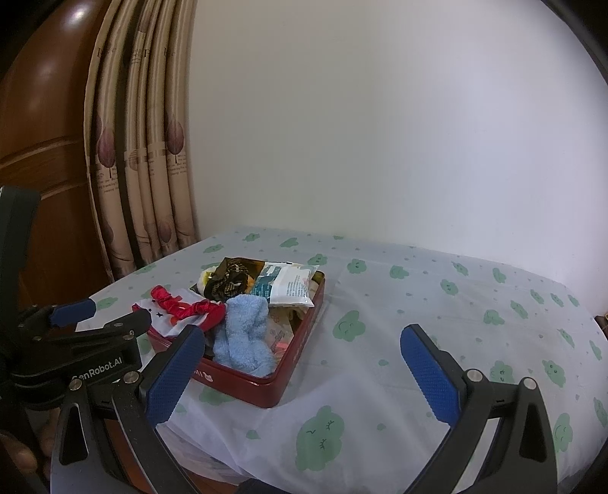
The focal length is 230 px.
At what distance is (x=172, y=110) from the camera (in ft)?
2.193

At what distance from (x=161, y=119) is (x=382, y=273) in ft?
3.003

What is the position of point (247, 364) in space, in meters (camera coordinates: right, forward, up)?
(-0.055, 0.208, -0.104)

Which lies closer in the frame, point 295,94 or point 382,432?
point 382,432

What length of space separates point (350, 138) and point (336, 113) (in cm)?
8.3

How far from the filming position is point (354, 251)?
0.595m

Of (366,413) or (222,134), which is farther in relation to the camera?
(222,134)

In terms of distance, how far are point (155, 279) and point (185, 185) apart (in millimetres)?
544

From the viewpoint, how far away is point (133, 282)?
0.412m

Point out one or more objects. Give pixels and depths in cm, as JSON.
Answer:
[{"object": "red scrunchie", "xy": [182, 305], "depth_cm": 25.7}, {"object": "light blue towel", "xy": [243, 334], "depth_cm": 23.1}, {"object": "table", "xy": [394, 298], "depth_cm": 40.1}, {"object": "white packet", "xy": [291, 286], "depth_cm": 30.1}, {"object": "red tin", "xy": [268, 391], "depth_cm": 19.3}]

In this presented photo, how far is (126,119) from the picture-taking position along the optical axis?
0.525 m

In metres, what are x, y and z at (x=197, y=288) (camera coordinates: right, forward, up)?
(-0.159, 0.323, -0.047)

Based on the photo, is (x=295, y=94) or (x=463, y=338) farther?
(x=295, y=94)

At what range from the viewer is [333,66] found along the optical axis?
490 mm

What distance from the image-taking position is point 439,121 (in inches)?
17.80

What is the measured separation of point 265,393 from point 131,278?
1.412 ft

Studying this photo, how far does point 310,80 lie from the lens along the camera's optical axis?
1.745 feet

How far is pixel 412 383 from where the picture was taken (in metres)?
0.227
